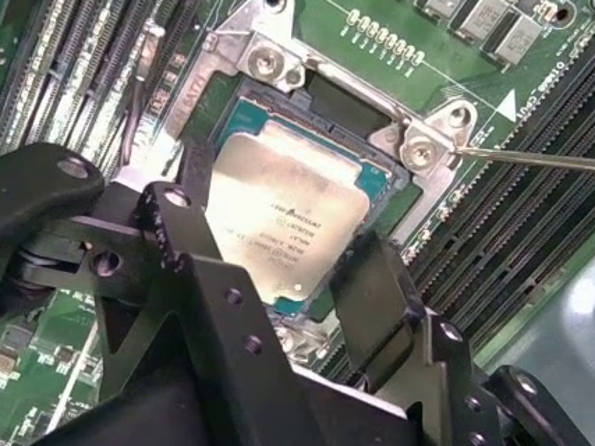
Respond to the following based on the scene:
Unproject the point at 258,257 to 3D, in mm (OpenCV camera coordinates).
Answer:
(-11, 9, 151)

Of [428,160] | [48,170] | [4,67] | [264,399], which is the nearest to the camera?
[264,399]

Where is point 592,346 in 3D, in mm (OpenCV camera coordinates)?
(84, 35, 163)

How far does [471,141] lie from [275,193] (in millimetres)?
56

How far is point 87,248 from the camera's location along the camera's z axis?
9.8 centimetres

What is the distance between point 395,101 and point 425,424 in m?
0.09

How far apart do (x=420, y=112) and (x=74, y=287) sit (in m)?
0.10

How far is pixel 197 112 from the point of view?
5.61 inches

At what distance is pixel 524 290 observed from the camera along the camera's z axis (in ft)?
0.57

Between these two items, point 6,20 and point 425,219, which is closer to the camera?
point 6,20

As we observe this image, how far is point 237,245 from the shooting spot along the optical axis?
0.488 ft

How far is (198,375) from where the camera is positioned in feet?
0.24

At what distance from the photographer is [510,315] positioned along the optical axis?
179mm

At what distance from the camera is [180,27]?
5.26 inches

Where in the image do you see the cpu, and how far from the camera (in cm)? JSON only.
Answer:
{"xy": [286, 209], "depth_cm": 14.6}

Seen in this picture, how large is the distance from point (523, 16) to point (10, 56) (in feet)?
0.40

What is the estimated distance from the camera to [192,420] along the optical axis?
69 millimetres
